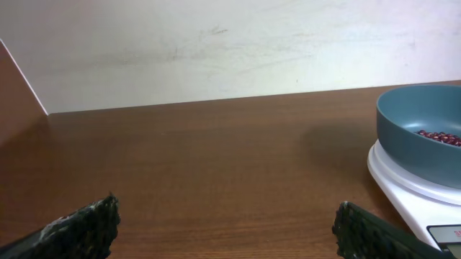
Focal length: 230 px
Q: The gripper needs to line up with the scale located at column 426, row 201; what side-to-side move does that take (centimeters)?
A: right: 21.9cm
Q: What's the forward offset of the scale located at column 426, row 201 from the fingertips along the tool axis (centimeters)?
A: 12.6cm
